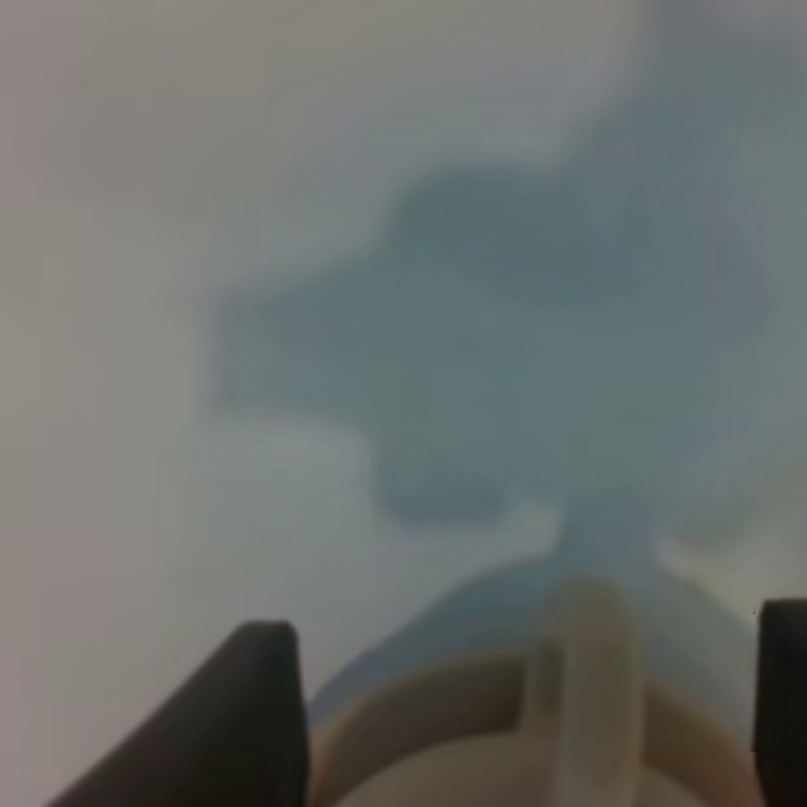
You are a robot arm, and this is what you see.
### Per the end effector's camera, does it need to go up or down to point at the teapot at pixel (430, 739)? Answer in a sentence.
It has to go down to point at the teapot at pixel (430, 739).

### What's the along-axis gap between the gripper tips and the teapot at pixel (430, 739)? Report lengths in centimetres. Tell me briefly.
Still 6.0 cm.

### Measure the gap from the fingertips to the blurred handle at pixel (593, 661). Report lengths in centimetres. Answer in a sentence.
The fingertips are 8.6 cm from the blurred handle at pixel (593, 661).

### Q: lateral offset of the teapot at pixel (430, 739) from the end effector's fingertips. Report lengths in centimetres. Tell me briefly.
Best guess: 1.1 cm left.

